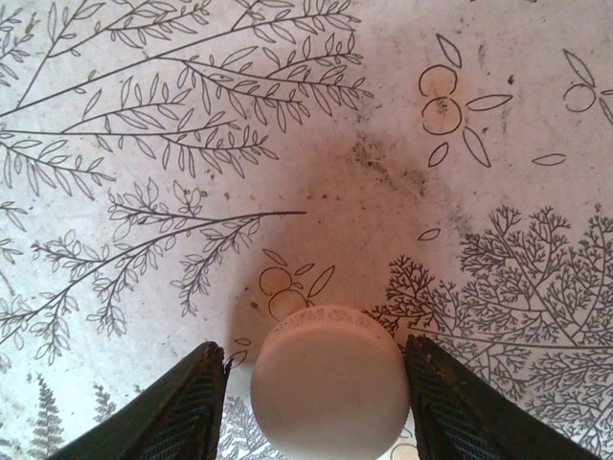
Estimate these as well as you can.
Q: Looking at this photo, what's the depth of the surface at 211,131?
1. 313 mm
2. 172 mm
3. 95 mm
A: 3
Q: Let me know the depth of the surface at 23,270.
1. 105 mm
2. 55 mm
A: 1
Q: At what distance from the camera does the surface at 245,173 appear?
1. 190 mm
2. 95 mm
3. 135 mm
4. 268 mm
A: 2
Q: Under 40 mm from the camera, the surface at 267,244?
1. Yes
2. No
A: 2
